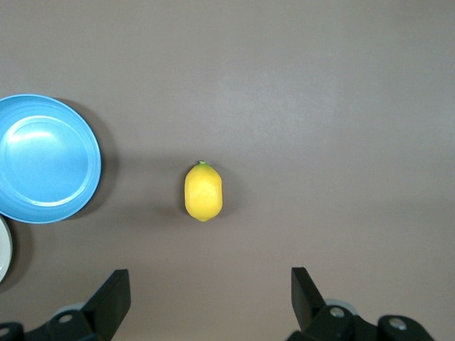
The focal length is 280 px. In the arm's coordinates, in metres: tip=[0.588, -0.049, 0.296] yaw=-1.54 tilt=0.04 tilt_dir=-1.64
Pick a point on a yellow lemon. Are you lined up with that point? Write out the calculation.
Yellow lemon: pixel (202, 192)
Spot straight below the gripper: (213, 192)
Offset right in the picture: about -0.015 m
Offset up in the picture: about 0.000 m
Picture right, in the arm's axes = (cos(yaw), sin(yaw)) = (cos(-1.54), sin(-1.54)) = (0.031, -1.000)
Picture up, in the arm's axes = (-sin(yaw), cos(yaw)) = (1.000, 0.031)
Move = offset right * picture right + offset up * picture up = -0.015 * (0.031, -1.000) + 0.000 * (1.000, 0.031) = (0.000, 0.015) m
Target = tip + move = (0.588, -0.049) + (0.000, 0.015) = (0.588, -0.034) m
Length of the move = sqrt(0.000^2 + 0.015^2) = 0.015 m
Lined up (within 0.02 m)? 0.015 < 0.02, so yes
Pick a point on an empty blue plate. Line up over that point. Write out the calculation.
Empty blue plate: pixel (46, 159)
Spot straight below the gripper: (213, 192)
Offset right in the picture: about -0.263 m
Offset up in the picture: about 0.051 m
Picture right, in the arm's axes = (cos(yaw), sin(yaw)) = (cos(-1.54), sin(-1.54)) = (0.031, -1.000)
Picture up, in the arm's axes = (-sin(yaw), cos(yaw)) = (1.000, 0.031)
Move = offset right * picture right + offset up * picture up = -0.263 * (0.031, -1.000) + 0.051 * (1.000, 0.031) = (0.043, 0.265) m
Target = tip + move = (0.588, -0.049) + (0.043, 0.265) = (0.631, 0.216) m
Length of the move = sqrt(0.043^2 + 0.265^2) = 0.268 m
Lined up before moving (within 0.02 m)? 0.268 >= 0.02, so no
